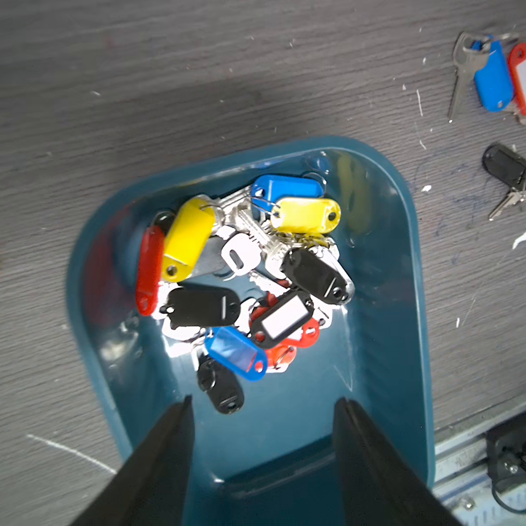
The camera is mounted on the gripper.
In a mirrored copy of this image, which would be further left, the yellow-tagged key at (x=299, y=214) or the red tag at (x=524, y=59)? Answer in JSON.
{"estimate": "the red tag"}
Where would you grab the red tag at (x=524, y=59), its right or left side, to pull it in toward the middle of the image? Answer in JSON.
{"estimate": "left"}
